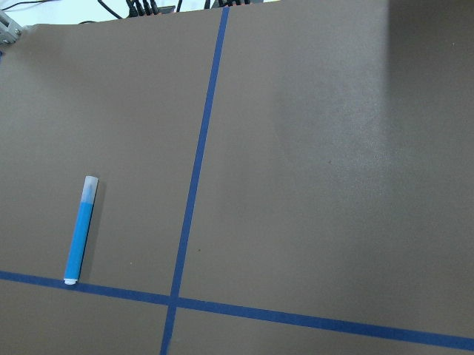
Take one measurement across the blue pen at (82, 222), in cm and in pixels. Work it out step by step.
Real size ≈ 13.2 cm
Edge pixels: (70, 284), (91, 177)
Apparent size = √((91 - 70)² + (284 - 177)²) = 109 px
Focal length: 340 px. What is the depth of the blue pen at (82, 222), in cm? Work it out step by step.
Depth = focal length × real size / apparent size = 340 × 13.2 / 109 = 41.2 cm
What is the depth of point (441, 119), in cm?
36.0
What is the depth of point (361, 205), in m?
0.353
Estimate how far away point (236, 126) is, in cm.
42.3
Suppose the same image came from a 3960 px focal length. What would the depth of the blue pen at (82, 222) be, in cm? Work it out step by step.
Depth = focal length × real size / apparent size = 3960 × 13.2 / 109 = 479.6 cm
